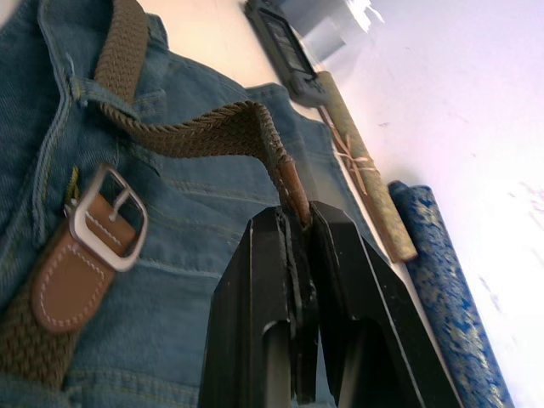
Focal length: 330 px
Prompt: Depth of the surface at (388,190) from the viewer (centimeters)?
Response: approximately 64.4 cm

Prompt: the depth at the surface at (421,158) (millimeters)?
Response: approximately 652 mm

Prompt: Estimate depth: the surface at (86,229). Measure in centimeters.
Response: approximately 13.3 cm

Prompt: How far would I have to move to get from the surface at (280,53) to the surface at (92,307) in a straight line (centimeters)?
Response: approximately 49.5 cm

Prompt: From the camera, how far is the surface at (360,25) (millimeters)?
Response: approximately 689 mm

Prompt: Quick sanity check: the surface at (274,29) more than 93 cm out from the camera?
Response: nope

